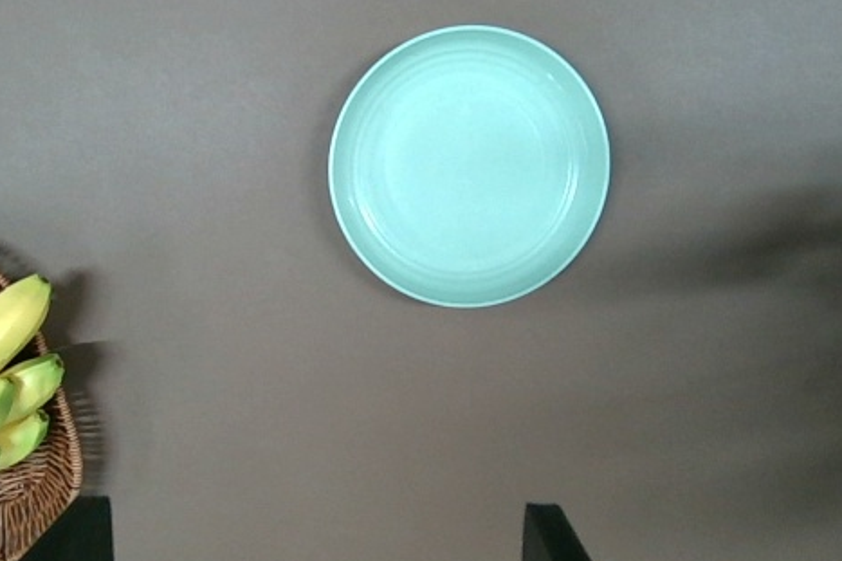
If I want the fingers aimed exactly at the mint-green plate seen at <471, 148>, how do I shift them without going forward?
A: 0.09 meters left, 0.13 meters down
B: 0.09 meters right, 0.13 meters down
C: 0.09 meters right, 0.13 meters up
D: 0.09 meters left, 0.13 meters up
Answer: C
How far to go forward till I'm level with the mint-green plate?
A: 0.36 meters
B: 0.63 meters
Answer: A
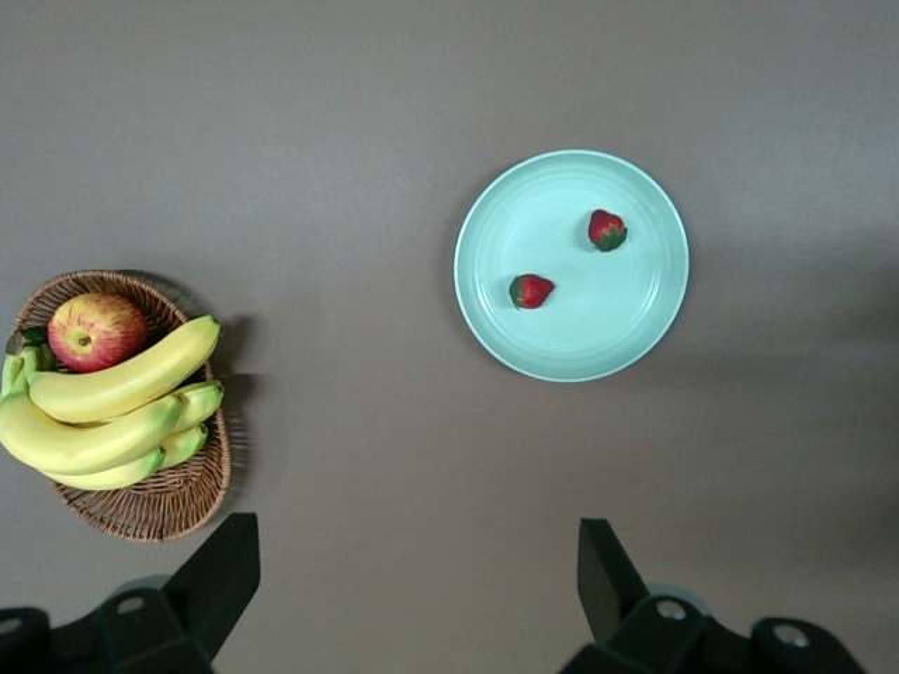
If I want the fingers aimed exactly at the pale mint-green plate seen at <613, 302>, how do I shift them without going forward?
A: 0.15 meters left, 0.07 meters up
B: 0.15 meters right, 0.07 meters up
C: 0.15 meters right, 0.07 meters down
D: 0.15 meters left, 0.07 meters down
Answer: B
How far to go forward till I'm level with the strawberry seen at <528, 291>?
A: 0.63 meters
B: 0.44 meters
C: 0.22 meters
D: 0.31 meters
Answer: D
